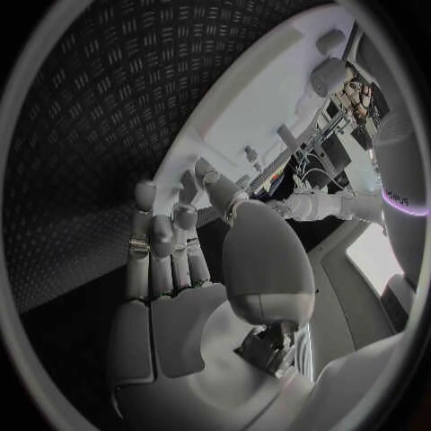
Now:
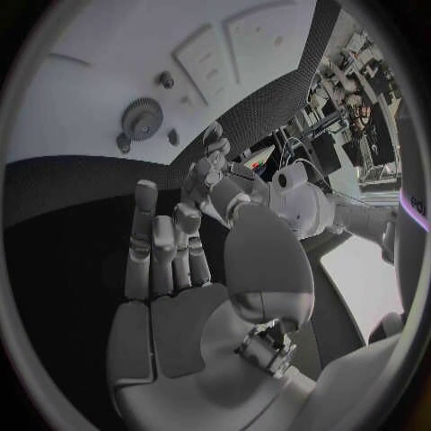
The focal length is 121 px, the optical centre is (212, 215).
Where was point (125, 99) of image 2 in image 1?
[238, 177]
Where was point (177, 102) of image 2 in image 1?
[254, 171]
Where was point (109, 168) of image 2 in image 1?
[208, 211]
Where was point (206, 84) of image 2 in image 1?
[268, 159]
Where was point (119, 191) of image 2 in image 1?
[202, 224]
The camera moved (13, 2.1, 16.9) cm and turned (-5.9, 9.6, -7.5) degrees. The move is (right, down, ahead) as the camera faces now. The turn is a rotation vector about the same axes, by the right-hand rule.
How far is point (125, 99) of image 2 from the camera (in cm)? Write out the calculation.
Match in image 1: (238, 177)
Lens distortion: too large to triangulate
Estimated depth ≈ 9.7 cm
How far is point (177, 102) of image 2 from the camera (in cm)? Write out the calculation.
Match in image 1: (254, 171)
Lens distortion: too large to triangulate
Estimated depth ≈ 15.2 cm
